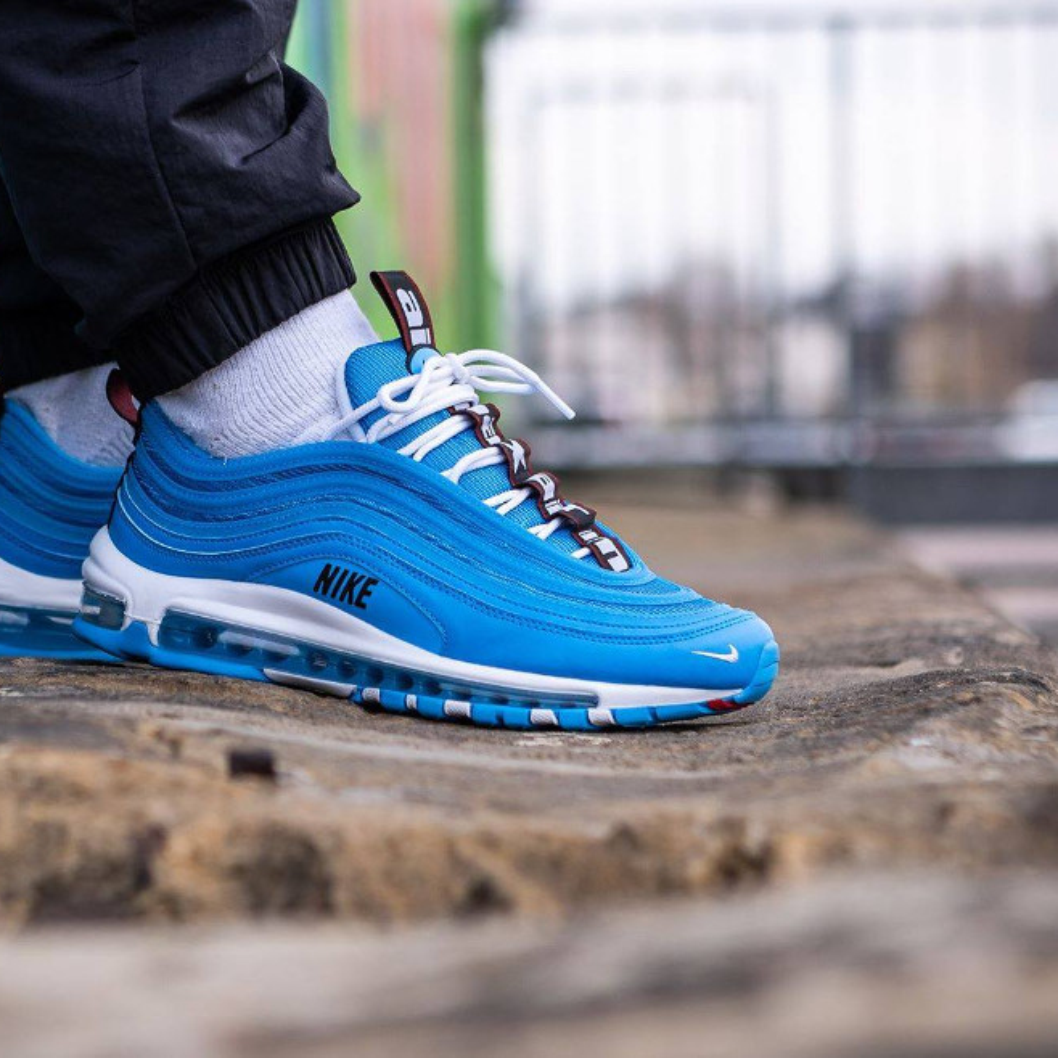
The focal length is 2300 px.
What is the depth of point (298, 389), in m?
0.983
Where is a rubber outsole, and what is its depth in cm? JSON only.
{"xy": [377, 679], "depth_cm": 95.6}
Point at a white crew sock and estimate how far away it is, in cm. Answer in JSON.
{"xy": [274, 383], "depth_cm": 98.2}
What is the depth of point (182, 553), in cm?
98.6
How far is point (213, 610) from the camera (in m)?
0.977
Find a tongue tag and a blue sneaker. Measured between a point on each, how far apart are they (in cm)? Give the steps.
Tongue tag: pixel (407, 312), depth ≈ 99.0 cm
Blue sneaker: pixel (407, 563), depth ≈ 94.8 cm
Difference across the image ≈ 10.7 cm
Depth difference = 99.0 - 94.8 = 4.2 cm
Total distance = √(difference across the image² + depth difference²) = √(10.7² + 4.2²) = 11.5 cm
